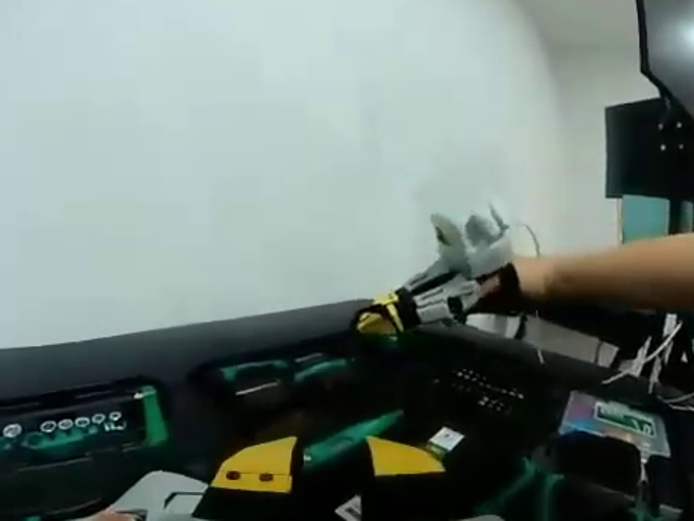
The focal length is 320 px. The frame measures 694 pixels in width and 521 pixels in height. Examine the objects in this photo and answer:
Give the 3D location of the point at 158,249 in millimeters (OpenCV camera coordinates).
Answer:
(-263, -21, 395)

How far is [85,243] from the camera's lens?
322mm

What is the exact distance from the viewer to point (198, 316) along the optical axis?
446 millimetres

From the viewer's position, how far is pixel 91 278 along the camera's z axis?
33.1 centimetres

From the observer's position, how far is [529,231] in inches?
48.96

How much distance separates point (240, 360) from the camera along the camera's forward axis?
0.876 feet

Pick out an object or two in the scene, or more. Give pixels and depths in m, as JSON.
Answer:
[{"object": "toolbox", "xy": [485, 389], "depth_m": 0.241}, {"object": "plain white wall", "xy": [181, 131], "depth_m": 0.392}]

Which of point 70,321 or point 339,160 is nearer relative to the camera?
point 70,321

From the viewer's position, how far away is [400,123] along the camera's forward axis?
661mm

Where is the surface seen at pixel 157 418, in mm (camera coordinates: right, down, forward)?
(-122, 98, 161)

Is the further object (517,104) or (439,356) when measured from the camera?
(517,104)

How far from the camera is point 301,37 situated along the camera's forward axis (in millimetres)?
487

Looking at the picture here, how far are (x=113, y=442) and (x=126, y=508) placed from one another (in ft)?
0.184

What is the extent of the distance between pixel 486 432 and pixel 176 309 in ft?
1.396

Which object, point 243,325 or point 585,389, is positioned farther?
point 243,325

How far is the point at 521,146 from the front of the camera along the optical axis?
1.097 m

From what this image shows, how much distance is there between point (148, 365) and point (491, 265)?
34.8cm

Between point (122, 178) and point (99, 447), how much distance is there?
355 millimetres
